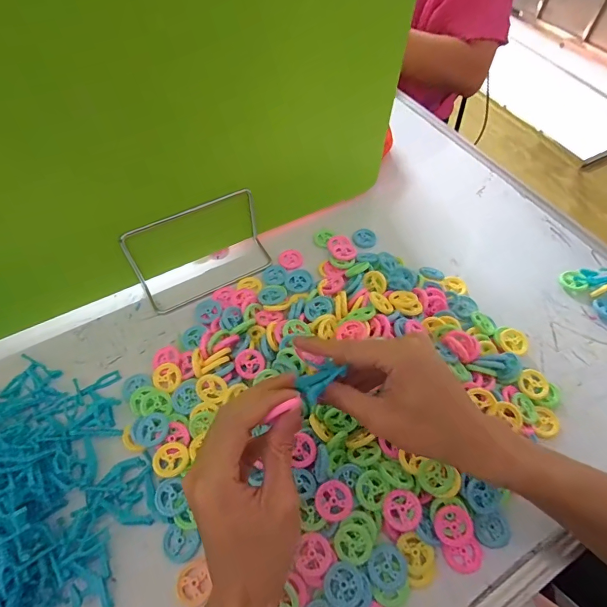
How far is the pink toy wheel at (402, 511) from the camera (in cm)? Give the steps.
Edge pixels: (402, 489), (402, 533)
Physical span ≈ 3.5 cm
Span in the image = 533 − 489 = 44 px
Focal length ≈ 400 px
Distance from the camera = focal length × physical span / span in the image = 400 × 3.5 / 44 = 31.8 cm
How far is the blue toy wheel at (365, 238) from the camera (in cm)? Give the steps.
Edge pixels: (351, 238), (376, 238)
Physical span ≈ 3.3 cm
Span in the image = 376 − 351 = 25 px
Distance from the camera = focal length × physical span / span in the image = 400 × 3.3 / 25 = 52.8 cm
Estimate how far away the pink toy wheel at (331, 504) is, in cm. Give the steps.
Edge pixels: (334, 479), (334, 523)
Physical span ≈ 3.6 cm
Span in the image = 523 − 479 = 44 px
Distance from the camera = focal length × physical span / span in the image = 400 × 3.6 / 44 = 32.7 cm
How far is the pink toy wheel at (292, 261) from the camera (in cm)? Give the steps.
Edge pixels: (277, 260), (303, 260)
Physical span ≈ 3.2 cm
Span in the image = 303 − 277 = 26 px
Distance from the camera = focal length × physical span / span in the image = 400 × 3.2 / 26 = 49.2 cm
